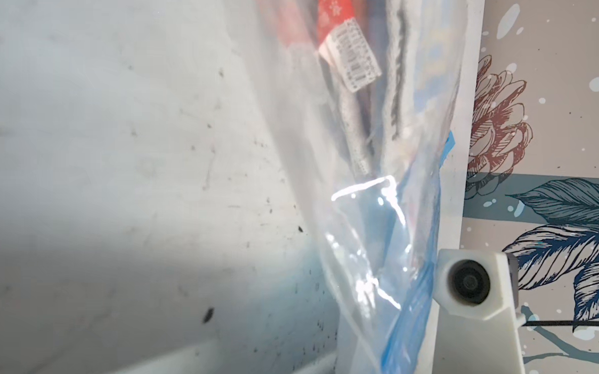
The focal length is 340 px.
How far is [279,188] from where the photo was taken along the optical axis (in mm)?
109

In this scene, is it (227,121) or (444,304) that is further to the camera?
(444,304)

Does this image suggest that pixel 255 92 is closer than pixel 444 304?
Yes

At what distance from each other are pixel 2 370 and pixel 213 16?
2.85 inches

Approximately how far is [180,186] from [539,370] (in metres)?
0.72

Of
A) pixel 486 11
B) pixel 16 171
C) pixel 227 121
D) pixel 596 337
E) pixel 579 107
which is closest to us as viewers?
pixel 16 171

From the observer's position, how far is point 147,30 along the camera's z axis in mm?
70

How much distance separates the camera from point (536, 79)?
0.59 metres

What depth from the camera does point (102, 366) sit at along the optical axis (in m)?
0.07

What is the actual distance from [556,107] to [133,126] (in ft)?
2.34

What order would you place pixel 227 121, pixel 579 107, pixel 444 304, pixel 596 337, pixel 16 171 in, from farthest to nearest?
pixel 579 107 > pixel 596 337 > pixel 444 304 > pixel 227 121 > pixel 16 171

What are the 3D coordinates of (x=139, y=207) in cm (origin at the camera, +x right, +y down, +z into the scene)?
(-3.2, 0.4, 7.3)

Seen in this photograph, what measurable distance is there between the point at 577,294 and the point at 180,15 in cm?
70.3

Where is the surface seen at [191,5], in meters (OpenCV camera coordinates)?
(-0.022, -0.036, 0.077)

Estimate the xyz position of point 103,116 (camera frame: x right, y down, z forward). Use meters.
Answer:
(-0.034, -0.011, 0.065)

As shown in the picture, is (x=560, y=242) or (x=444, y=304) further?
(x=560, y=242)

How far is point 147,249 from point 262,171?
37mm

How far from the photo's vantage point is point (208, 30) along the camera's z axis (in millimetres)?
81

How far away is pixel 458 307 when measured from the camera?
6.34 inches

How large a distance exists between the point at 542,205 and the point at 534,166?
2.74 inches

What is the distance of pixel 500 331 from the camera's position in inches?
5.88

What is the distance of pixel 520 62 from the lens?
61.3cm

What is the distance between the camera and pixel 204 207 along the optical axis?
0.283 feet
